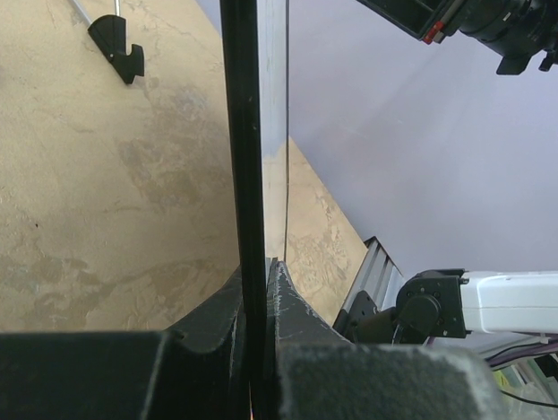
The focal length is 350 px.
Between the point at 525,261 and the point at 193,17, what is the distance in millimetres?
723

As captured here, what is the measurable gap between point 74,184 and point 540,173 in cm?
65.0

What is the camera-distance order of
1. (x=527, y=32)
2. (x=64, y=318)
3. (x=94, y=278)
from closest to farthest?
(x=64, y=318) < (x=94, y=278) < (x=527, y=32)

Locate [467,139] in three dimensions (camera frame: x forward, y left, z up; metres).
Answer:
(0.582, -0.319, 0.118)

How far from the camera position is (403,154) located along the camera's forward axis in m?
0.630

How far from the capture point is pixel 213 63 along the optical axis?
57.3 centimetres

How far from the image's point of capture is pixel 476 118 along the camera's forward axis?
22.37 inches

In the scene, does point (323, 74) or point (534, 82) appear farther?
point (323, 74)

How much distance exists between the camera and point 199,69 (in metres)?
0.524

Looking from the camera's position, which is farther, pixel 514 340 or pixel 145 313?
pixel 514 340

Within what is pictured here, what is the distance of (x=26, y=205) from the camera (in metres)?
0.234

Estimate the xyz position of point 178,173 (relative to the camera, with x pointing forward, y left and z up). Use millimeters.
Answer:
(367, 105, 38)

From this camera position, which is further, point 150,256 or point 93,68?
point 93,68

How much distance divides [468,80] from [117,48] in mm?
513

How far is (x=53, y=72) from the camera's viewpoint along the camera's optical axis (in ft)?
1.020

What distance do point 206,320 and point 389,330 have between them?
36.4 cm

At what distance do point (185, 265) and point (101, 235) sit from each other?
76 mm

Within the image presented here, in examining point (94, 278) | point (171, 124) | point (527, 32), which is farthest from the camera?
point (171, 124)

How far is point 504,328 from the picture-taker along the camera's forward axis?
1.090ft

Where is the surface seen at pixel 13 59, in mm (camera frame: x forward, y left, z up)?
(287, 217, 123)

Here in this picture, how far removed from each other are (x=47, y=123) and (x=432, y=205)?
0.592m

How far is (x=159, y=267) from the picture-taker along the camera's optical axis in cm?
28.8

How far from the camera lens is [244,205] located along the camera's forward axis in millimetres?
79
